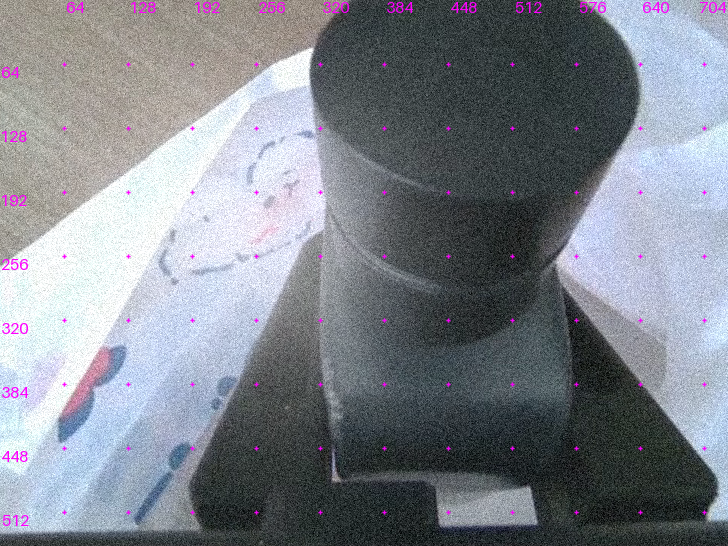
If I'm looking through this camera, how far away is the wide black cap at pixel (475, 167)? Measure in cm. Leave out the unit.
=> 4.7
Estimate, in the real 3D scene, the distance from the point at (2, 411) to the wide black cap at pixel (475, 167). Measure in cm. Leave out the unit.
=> 11.7
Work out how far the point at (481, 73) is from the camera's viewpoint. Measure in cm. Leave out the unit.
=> 5.1
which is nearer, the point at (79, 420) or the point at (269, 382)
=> point at (269, 382)
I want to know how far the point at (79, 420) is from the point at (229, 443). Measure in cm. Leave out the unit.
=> 7.0
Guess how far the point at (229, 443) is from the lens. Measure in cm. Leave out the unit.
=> 7.4
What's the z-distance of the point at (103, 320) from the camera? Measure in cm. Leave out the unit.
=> 11.6
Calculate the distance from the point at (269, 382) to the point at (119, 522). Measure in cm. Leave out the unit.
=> 9.3
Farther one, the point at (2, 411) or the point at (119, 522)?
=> point at (119, 522)
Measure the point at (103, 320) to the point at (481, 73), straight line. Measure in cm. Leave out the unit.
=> 10.3
